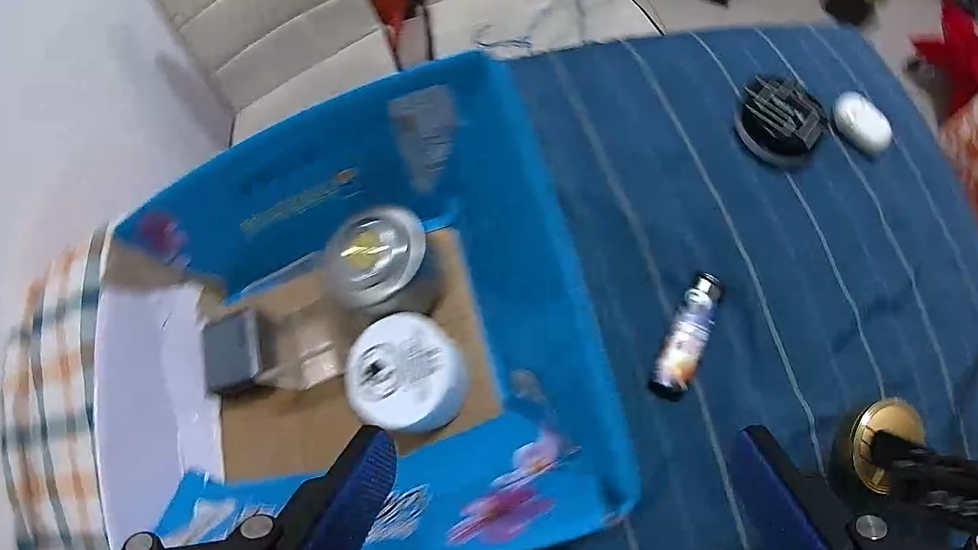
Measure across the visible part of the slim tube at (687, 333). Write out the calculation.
True span ≈ 8.6 cm
Edge pixels: (664, 398), (710, 274)
Span in pixels = sqrt((710 - 664)^2 + (398 - 274)^2) = 132 px
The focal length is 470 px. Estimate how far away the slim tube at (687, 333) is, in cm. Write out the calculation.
Depth = focal length * true span / span in pixels = 470 * 8.6 / 132 = 30.6 cm
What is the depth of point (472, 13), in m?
0.810
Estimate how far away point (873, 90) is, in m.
0.343
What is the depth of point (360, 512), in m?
0.091
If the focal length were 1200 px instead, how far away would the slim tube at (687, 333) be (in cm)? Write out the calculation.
Depth = focal length * true span / span in pixels = 1200 * 8.6 / 132 = 78.2 cm
